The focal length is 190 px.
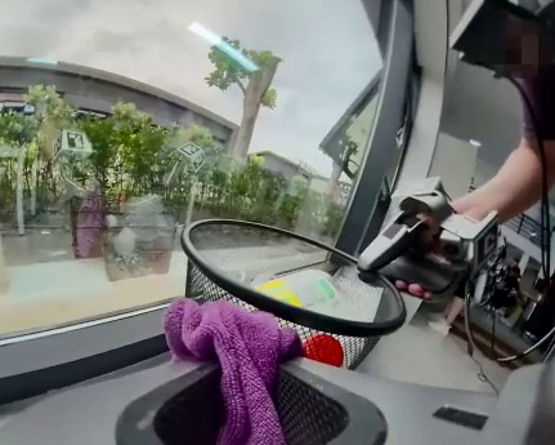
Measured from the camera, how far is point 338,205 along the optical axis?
105.8 centimetres

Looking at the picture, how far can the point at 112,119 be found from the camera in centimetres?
30.0

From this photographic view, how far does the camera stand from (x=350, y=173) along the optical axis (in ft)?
3.39

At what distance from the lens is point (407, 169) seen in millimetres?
1609

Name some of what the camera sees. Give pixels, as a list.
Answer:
- bin (241,286)
- cloth (247,399)

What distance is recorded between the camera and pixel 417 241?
0.23 meters

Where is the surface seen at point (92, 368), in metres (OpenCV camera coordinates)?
(-0.252, 0.190, 0.143)

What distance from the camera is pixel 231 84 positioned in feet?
1.62

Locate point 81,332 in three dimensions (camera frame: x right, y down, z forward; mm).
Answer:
(-278, 145, 163)

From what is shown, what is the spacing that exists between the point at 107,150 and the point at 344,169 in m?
1.01

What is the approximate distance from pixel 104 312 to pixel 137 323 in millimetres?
59

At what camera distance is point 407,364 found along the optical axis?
0.99 metres

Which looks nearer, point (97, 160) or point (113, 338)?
point (113, 338)

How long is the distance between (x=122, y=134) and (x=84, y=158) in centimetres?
9.2

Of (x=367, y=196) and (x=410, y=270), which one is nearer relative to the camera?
(x=410, y=270)

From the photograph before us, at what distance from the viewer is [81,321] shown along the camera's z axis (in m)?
0.18

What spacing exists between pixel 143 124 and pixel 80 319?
1.318 ft

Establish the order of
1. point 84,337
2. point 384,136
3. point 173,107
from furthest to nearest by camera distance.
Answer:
1. point 384,136
2. point 173,107
3. point 84,337
